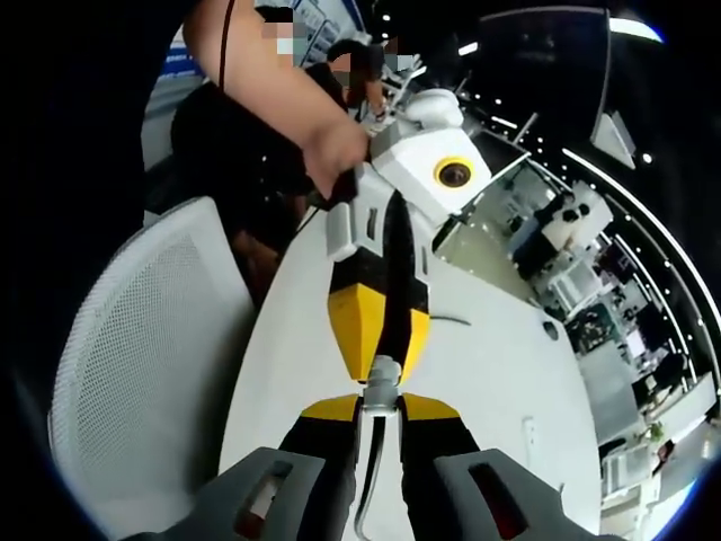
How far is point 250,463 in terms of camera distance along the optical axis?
0.144ft

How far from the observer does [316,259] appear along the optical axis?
44.4 centimetres

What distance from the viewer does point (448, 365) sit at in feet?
1.370

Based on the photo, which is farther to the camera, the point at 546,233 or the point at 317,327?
the point at 546,233

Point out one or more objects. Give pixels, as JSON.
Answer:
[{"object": "cable", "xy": [373, 457]}]

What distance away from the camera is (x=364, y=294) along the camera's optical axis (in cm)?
11.1

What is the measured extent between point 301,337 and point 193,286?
0.559ft

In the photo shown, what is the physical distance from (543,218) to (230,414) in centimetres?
413.3

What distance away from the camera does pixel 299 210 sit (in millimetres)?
781

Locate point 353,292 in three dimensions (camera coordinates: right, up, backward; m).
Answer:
(-0.009, -0.006, -0.111)

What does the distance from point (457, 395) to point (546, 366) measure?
18.16 inches

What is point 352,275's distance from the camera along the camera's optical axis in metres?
0.115

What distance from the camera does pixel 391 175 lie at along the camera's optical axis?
0.143 meters

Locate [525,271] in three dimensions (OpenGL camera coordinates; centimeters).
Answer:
(230.7, 13.4, -304.7)

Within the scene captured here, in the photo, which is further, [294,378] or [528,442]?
[528,442]

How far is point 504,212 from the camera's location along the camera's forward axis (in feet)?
13.384

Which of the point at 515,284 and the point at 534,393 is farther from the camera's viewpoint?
the point at 515,284

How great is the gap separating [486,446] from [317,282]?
0.440 metres
